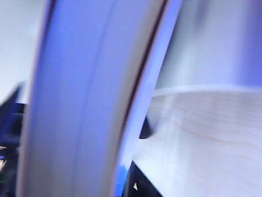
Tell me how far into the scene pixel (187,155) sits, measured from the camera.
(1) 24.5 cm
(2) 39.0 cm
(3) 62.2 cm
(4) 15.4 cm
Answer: (2) 39.0 cm
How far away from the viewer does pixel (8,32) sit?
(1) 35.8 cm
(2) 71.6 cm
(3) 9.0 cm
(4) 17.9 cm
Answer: (2) 71.6 cm
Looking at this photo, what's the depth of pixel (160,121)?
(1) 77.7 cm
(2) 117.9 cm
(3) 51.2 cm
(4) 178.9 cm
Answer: (3) 51.2 cm
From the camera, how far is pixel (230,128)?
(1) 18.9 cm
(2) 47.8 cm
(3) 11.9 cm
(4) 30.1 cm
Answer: (4) 30.1 cm
